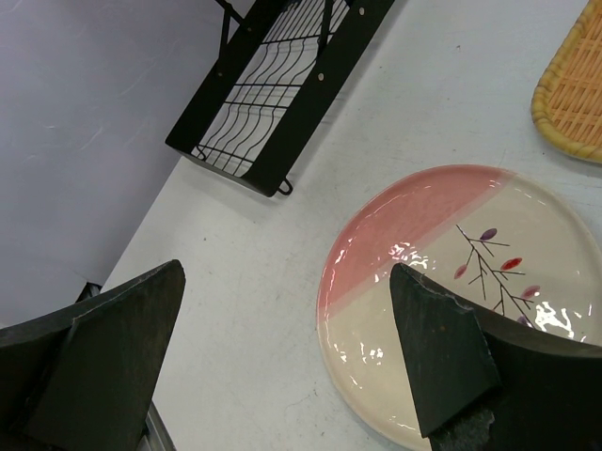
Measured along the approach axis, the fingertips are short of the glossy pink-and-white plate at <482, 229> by 8.9 centimetres.
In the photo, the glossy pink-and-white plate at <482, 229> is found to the right of the gripper.
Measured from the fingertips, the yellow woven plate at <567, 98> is 26.5 centimetres away.
